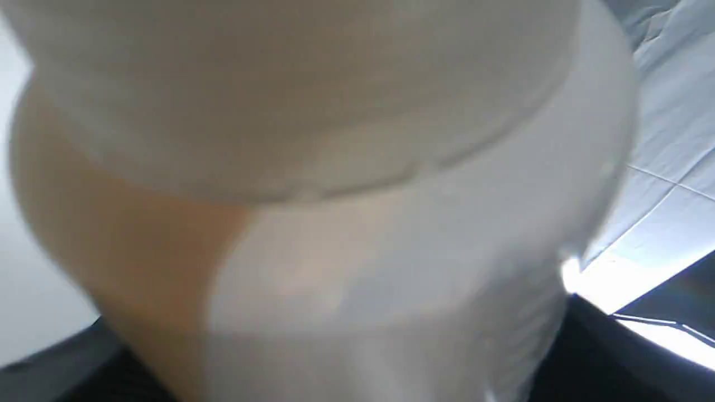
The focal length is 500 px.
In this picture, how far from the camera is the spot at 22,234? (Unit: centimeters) 29.4
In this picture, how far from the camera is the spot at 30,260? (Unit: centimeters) 31.4
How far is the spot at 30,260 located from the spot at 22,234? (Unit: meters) 0.028
